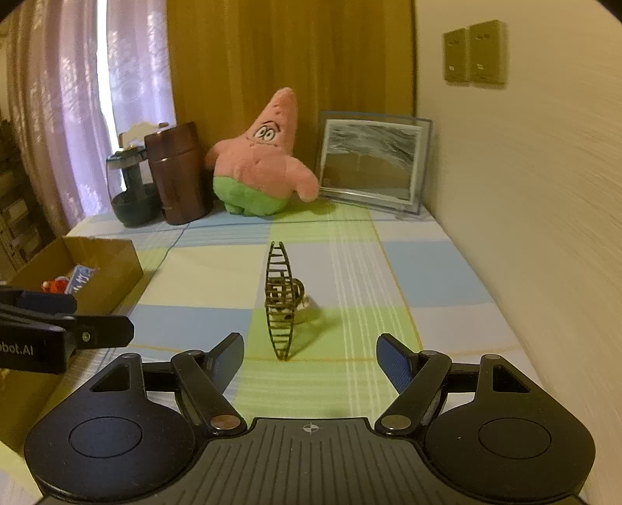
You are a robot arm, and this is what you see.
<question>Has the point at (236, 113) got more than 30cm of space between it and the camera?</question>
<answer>yes</answer>
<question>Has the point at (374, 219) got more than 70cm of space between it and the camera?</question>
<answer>no</answer>
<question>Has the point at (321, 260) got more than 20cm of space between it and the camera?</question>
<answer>yes</answer>
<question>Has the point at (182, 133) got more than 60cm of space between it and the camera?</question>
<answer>no</answer>
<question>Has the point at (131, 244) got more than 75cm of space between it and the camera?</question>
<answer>no</answer>
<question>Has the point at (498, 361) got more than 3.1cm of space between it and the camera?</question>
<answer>yes</answer>
